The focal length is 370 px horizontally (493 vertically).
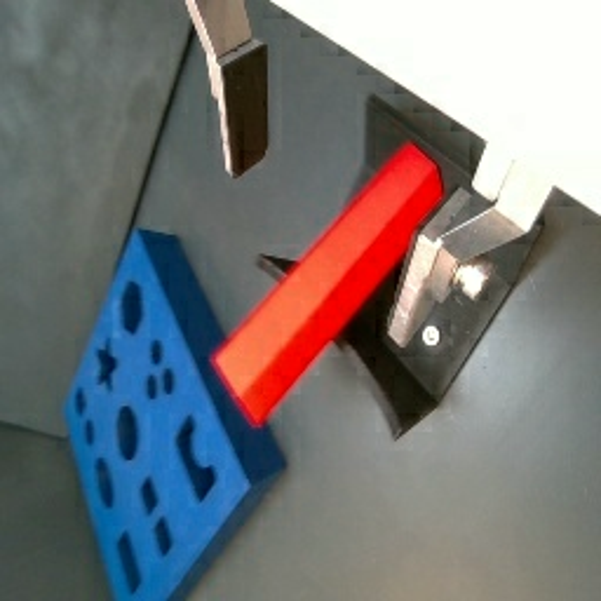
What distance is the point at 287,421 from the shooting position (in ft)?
1.049

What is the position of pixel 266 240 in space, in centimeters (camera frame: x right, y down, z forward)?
(-2.5, -4.3, 33.6)

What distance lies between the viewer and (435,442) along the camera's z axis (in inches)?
9.71

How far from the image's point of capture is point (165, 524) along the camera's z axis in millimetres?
355

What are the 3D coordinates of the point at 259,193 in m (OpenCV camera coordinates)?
(-0.032, -0.076, 0.342)

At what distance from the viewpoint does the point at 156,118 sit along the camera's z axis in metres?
0.419

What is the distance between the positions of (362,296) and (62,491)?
51.2 cm

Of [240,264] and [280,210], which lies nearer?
[280,210]

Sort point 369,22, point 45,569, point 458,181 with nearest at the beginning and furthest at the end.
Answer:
point 369,22
point 458,181
point 45,569

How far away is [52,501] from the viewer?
498mm

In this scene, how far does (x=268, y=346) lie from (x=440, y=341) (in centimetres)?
11.8

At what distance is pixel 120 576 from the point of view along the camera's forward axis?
380 mm

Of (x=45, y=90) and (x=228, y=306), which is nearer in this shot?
(x=228, y=306)

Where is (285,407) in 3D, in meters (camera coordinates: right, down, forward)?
(-0.007, 0.068, 0.321)

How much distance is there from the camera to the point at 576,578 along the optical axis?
0.202m

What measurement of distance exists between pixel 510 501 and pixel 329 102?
249 mm

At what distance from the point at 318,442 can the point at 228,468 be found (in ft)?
0.240

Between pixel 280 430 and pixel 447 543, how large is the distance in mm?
144

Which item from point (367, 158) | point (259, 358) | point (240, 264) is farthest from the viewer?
point (240, 264)

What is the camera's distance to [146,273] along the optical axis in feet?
1.181

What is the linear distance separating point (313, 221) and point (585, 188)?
24.9 centimetres

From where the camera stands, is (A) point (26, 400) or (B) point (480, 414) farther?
(A) point (26, 400)

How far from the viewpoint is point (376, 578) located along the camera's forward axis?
0.884 ft
